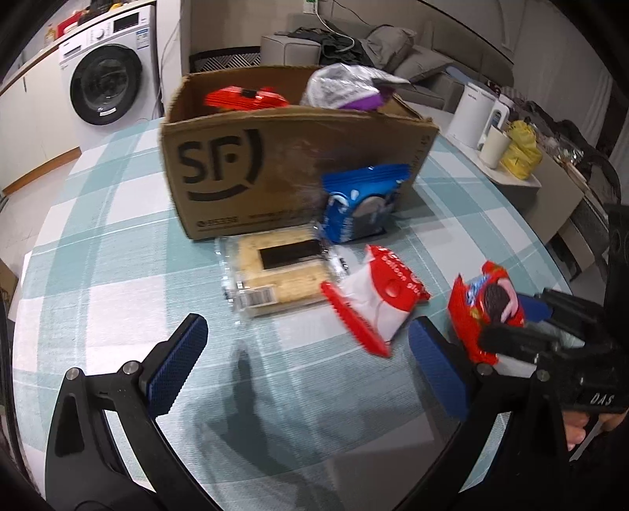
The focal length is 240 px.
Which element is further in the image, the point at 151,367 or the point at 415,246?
the point at 415,246

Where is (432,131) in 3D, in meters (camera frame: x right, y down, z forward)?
(0.118, -0.110, 0.189)

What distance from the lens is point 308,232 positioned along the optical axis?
226 mm

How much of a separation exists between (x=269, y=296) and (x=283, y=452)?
118 millimetres

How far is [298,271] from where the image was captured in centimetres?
19.8

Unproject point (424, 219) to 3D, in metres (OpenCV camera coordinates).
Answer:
(0.145, -0.035, 0.276)

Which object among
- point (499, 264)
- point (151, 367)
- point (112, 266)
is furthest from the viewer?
point (499, 264)

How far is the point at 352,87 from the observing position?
16.1 centimetres

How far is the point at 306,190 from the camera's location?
209mm

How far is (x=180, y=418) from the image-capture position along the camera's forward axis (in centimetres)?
11.9

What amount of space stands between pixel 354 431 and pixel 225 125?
0.226 m

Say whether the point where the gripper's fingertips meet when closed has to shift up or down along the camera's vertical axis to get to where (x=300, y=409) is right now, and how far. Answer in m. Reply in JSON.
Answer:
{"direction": "down", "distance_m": 0.076}

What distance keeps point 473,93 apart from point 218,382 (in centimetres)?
121.4

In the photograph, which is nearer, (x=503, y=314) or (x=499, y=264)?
(x=503, y=314)

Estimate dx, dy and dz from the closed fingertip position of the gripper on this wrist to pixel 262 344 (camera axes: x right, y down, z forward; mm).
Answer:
(-33, 37, 35)

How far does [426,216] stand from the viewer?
0.918 feet

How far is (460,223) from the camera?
0.287 meters

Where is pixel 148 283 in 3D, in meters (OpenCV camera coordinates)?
(-0.141, 0.031, 0.178)

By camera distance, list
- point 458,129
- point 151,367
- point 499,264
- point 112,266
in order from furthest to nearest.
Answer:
1. point 458,129
2. point 499,264
3. point 112,266
4. point 151,367

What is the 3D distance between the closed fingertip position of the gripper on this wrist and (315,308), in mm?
61

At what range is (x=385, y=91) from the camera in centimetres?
18.2

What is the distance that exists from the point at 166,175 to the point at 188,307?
0.104 meters

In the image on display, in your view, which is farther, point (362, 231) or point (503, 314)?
point (362, 231)

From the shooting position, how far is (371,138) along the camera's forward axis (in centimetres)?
18.2

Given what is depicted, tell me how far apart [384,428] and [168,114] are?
28.3 centimetres

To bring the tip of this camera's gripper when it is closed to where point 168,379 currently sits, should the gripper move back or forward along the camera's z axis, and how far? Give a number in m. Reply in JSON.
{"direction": "back", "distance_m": 0.060}

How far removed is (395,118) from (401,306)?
152mm
